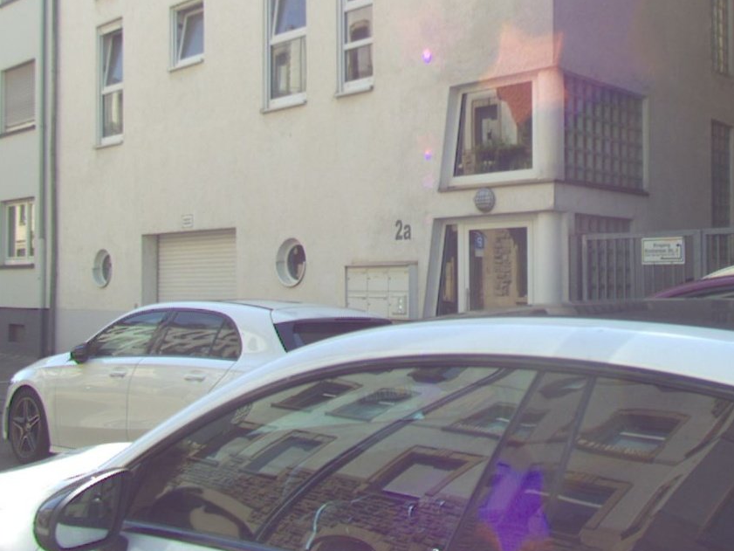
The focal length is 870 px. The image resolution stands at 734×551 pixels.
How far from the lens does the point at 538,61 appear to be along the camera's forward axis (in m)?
9.45

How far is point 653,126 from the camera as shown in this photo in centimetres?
1092

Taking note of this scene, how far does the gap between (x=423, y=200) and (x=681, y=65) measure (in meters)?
4.11

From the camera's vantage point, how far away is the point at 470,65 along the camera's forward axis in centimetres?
1012

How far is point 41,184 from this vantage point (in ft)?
58.4

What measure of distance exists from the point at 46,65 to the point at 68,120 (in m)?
1.48

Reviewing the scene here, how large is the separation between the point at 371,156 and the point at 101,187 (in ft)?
23.0

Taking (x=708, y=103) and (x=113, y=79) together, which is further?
(x=113, y=79)

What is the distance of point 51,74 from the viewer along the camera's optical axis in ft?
58.1

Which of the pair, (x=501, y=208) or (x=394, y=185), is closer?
(x=501, y=208)

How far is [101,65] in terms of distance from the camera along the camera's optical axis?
16.6 meters

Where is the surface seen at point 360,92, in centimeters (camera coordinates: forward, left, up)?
(1141, 7, 234)

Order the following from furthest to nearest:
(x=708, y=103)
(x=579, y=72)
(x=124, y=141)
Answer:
1. (x=124, y=141)
2. (x=708, y=103)
3. (x=579, y=72)

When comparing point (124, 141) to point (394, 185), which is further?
point (124, 141)

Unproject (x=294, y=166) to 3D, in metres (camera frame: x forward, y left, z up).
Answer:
(12.40, 1.01, 1.50)

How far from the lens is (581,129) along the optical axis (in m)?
9.77

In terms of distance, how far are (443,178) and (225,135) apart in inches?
177

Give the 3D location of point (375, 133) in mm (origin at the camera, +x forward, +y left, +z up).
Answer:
(11254, -124, 1787)

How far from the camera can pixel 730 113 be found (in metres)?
12.6

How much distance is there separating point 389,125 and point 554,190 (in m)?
2.65

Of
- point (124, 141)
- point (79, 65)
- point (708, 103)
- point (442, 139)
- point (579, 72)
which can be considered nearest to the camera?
point (579, 72)

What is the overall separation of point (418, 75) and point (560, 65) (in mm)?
2000

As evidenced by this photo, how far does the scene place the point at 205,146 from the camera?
14.0m
